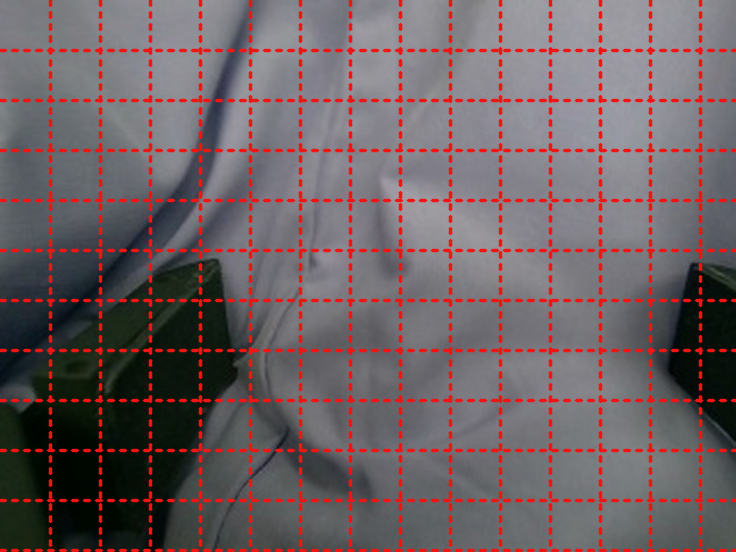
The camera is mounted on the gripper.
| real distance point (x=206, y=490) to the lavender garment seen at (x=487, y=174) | 3.2 inches |
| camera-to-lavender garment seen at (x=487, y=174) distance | 3.9 inches |
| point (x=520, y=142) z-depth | 3.9 inches |
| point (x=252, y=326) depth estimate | 4.1 inches |
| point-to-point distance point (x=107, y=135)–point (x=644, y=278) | 4.3 inches |
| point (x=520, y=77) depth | 4.0 inches |
